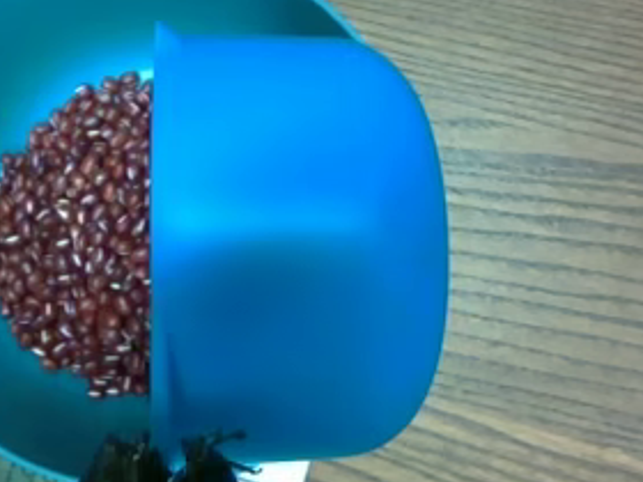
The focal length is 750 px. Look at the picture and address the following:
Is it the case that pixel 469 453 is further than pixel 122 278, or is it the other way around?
pixel 469 453

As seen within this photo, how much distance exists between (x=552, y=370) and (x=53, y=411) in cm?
19.7

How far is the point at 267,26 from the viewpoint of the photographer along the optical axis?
247 millimetres

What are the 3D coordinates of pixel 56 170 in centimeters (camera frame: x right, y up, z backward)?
(-9.7, 2.6, -26.2)

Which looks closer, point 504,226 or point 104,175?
point 104,175

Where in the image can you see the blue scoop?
(290, 237)

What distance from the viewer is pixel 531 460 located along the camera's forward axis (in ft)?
1.05

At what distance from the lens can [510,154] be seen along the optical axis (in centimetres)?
33.0

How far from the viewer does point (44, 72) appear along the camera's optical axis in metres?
0.26

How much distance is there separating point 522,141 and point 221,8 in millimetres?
147

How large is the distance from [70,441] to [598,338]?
0.697 ft

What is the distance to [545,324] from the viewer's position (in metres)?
0.32

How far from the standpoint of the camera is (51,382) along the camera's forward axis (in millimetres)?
254

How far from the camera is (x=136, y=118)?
270mm

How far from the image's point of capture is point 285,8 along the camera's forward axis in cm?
23.3

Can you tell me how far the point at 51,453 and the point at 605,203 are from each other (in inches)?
9.43

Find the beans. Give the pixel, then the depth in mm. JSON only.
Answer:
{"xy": [65, 249], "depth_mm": 254}

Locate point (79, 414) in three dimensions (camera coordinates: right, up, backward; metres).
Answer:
(-0.083, -0.059, -0.247)

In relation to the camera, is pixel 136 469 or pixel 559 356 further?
pixel 559 356
